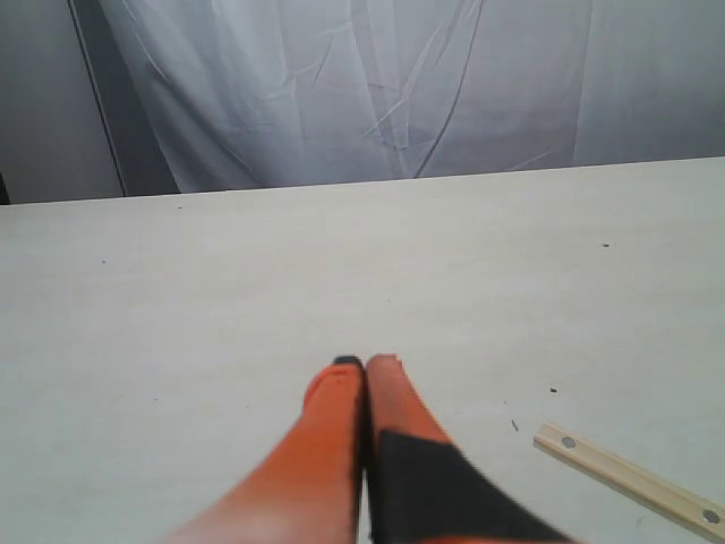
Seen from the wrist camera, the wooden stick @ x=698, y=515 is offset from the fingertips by 18 cm to the right.
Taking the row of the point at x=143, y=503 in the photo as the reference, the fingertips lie above it.
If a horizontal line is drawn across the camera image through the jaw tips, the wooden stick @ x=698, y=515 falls below it.
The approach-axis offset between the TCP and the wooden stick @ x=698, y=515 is 13 cm.
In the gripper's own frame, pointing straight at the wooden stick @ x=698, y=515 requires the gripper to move down.
